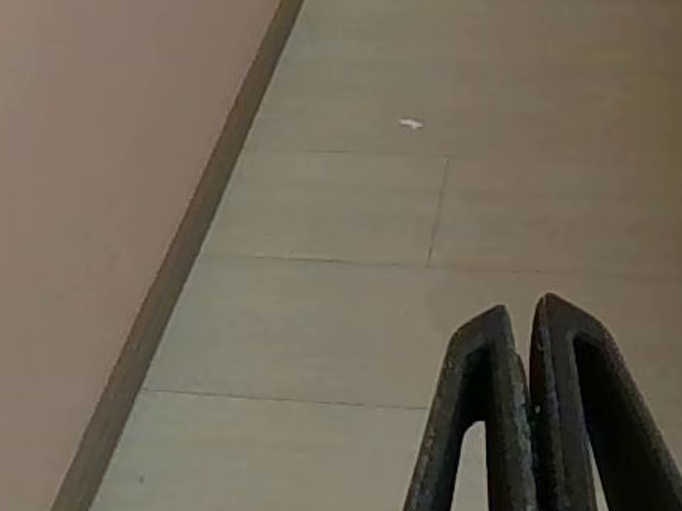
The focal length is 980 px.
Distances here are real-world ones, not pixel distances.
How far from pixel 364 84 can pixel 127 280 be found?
1.607 feet

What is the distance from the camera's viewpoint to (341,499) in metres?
0.841

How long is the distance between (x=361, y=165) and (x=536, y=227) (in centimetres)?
23.3

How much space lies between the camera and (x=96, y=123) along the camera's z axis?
896 mm

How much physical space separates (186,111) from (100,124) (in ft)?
0.631

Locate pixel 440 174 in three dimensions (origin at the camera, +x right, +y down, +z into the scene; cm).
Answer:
(12.1, -9.4, 115.8)

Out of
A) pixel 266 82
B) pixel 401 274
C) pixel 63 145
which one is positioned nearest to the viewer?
pixel 63 145

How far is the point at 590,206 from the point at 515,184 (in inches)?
3.68

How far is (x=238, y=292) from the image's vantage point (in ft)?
3.429

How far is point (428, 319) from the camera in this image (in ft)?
3.245

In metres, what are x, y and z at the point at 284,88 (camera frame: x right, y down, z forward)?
(-0.067, -0.214, 1.318)

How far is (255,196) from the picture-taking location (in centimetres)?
116.0

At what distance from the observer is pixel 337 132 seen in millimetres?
1237

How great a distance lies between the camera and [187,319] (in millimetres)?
1027

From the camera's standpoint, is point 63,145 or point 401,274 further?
point 401,274

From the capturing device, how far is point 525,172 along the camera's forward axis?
114.1 cm

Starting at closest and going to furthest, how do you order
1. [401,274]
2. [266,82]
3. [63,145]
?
1. [63,145]
2. [401,274]
3. [266,82]

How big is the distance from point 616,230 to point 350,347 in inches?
12.84

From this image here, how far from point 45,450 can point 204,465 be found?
5.59 inches

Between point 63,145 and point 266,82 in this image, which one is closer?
point 63,145

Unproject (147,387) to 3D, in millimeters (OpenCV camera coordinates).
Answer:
(-186, 131, 964)

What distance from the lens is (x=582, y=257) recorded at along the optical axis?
40.38 inches
